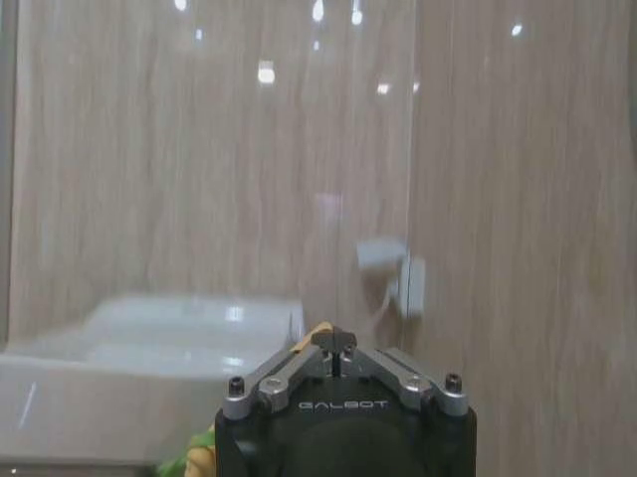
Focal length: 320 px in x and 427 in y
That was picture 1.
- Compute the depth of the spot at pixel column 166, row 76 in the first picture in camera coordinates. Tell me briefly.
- 78.0 cm from the camera.
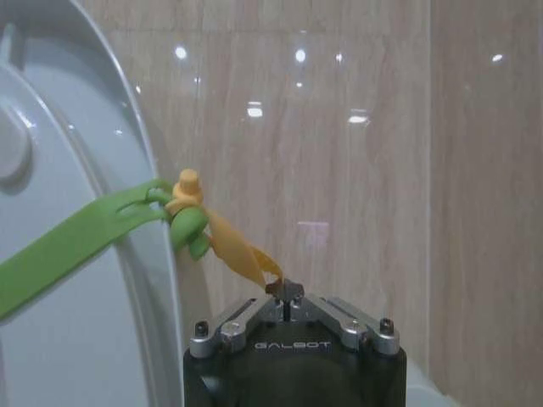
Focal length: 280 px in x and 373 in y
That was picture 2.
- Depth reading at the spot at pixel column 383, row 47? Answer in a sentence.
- The camera is 63.5 cm from the spot at pixel column 383, row 47.
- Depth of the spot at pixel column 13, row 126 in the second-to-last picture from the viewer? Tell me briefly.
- It's about 75.6 cm away.
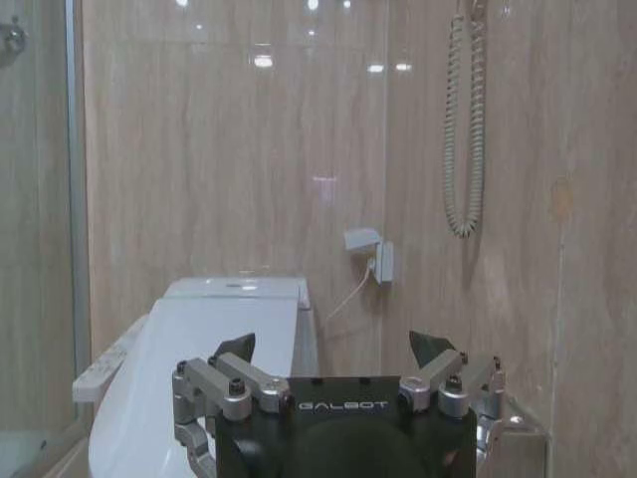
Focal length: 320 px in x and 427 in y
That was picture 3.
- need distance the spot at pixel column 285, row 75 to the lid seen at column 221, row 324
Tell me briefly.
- It comes to 69.9 cm.
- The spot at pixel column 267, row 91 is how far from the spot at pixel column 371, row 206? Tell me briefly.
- It comes to 48.4 cm.
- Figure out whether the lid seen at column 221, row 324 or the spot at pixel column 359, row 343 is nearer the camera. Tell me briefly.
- I'd say the lid seen at column 221, row 324.
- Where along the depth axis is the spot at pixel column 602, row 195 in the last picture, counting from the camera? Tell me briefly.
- Looks like 29.4 cm.
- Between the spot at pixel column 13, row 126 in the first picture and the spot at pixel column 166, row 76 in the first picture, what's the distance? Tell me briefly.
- 36.7 cm or so.
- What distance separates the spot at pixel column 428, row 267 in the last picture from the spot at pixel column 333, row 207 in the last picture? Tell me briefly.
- Approximately 50.3 cm.
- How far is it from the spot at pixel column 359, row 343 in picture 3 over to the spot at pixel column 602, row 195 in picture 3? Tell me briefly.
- Around 93.8 cm.
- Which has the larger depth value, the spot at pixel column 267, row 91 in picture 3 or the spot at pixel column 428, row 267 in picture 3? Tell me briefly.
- Probably the spot at pixel column 267, row 91 in picture 3.
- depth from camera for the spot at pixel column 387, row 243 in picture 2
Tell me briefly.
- About 60.8 cm from the camera.
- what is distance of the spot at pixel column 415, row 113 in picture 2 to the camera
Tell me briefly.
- Roughly 61.9 cm.
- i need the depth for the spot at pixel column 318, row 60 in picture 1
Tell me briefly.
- Around 79.5 cm.
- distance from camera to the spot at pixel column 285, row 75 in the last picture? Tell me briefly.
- I'd estimate 113.8 cm.
